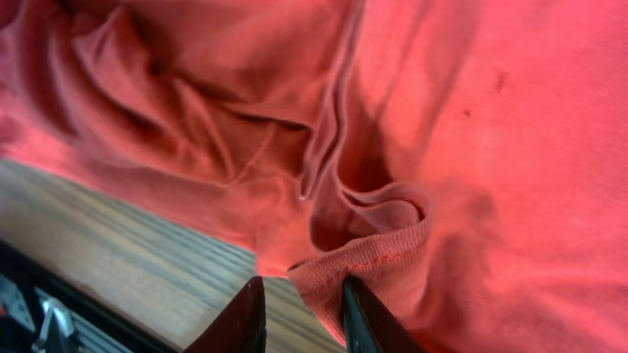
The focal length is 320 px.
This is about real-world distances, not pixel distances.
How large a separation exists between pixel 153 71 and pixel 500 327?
16.1cm

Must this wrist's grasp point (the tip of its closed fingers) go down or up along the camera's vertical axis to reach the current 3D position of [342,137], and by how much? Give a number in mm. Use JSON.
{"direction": "up", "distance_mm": 47}

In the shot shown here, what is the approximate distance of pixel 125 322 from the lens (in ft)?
0.932

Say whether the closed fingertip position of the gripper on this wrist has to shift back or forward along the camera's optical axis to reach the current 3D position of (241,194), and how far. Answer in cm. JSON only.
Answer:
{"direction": "forward", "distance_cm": 4.5}

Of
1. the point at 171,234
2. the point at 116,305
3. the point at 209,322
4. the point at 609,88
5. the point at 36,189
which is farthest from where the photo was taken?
the point at 116,305

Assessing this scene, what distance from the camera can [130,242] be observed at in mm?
231

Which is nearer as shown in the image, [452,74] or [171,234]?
[452,74]

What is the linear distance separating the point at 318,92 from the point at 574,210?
8.8 centimetres

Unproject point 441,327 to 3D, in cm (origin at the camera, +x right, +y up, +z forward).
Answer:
(5.4, -6.3, 13.0)

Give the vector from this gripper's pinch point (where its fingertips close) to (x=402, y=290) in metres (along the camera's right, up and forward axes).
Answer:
(0.028, -0.001, 0.003)

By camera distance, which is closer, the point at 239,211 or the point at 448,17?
the point at 448,17

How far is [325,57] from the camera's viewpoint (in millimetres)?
104

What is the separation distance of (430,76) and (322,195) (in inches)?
1.98

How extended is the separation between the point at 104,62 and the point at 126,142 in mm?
29

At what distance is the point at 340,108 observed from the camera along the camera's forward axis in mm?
102

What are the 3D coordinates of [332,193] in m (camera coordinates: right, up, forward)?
(0.007, -0.006, 0.108)

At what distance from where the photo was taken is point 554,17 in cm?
8.1

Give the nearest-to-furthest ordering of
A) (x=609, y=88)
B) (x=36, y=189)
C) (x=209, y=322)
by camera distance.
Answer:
(x=609, y=88)
(x=209, y=322)
(x=36, y=189)

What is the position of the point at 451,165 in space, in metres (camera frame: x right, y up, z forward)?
(0.045, 0.003, 0.102)

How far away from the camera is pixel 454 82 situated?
0.093 metres

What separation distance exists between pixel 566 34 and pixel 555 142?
29 millimetres

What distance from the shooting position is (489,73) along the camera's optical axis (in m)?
0.090

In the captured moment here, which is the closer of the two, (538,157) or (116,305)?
(538,157)

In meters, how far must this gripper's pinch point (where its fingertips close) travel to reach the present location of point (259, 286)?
0.017

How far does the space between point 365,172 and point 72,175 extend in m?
0.209

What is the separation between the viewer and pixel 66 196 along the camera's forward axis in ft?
0.799

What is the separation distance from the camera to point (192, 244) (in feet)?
0.658
